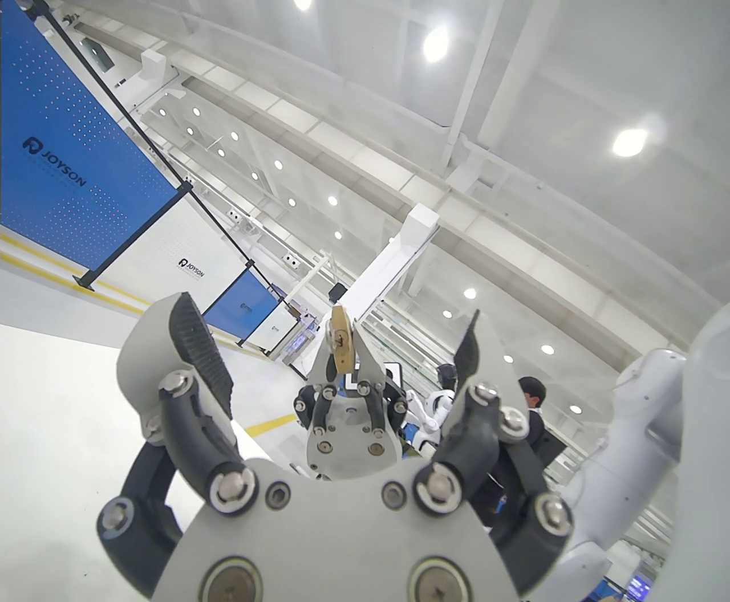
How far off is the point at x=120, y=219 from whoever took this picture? Maybe 199.2 cm.
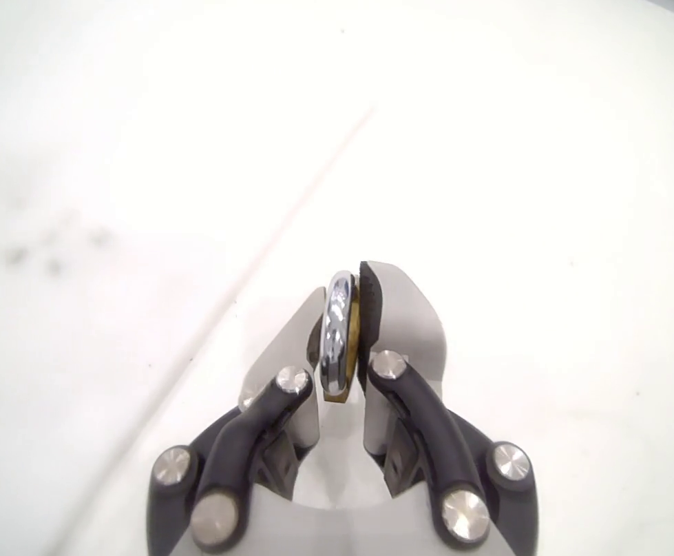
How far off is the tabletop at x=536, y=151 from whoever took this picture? Maybe 19.7 cm.
